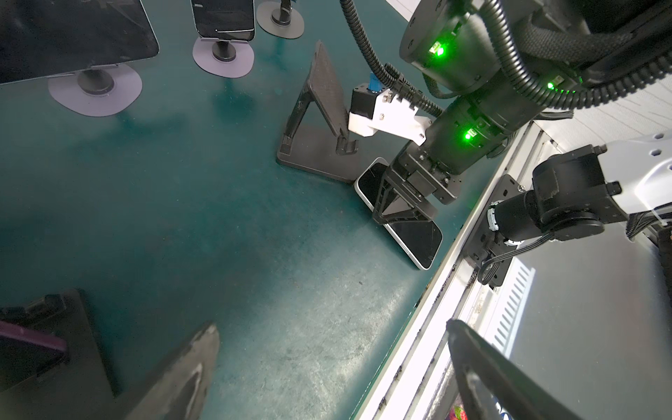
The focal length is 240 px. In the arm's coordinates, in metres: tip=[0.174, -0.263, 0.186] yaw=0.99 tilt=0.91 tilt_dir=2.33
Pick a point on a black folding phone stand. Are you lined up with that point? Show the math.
Black folding phone stand: pixel (320, 145)
Where the gripper would land if lowered straight down: (281, 321)
Gap right in the image ≈ 0.036 m
Gap up in the image ≈ 0.216 m
Image right, in the arm's axes = (cos(yaw), sin(yaw)) = (cos(0.99), sin(0.99)) = (0.549, 0.836)
Image up, in the arm's axes = (-sin(yaw), cos(yaw)) = (-0.836, 0.549)
Move = gap right · image right + gap up · image up = 0.036 · (0.549, 0.836) + 0.216 · (-0.836, 0.549) = (-0.161, 0.149) m
Goal = tip + move = (0.174, -0.263) + (-0.161, 0.149) = (0.013, -0.114) m
Length of the move = √((-0.161)² + 0.149²) = 0.219 m
Lined up (within 0.02 m)? 0.219 ≥ 0.02, so no
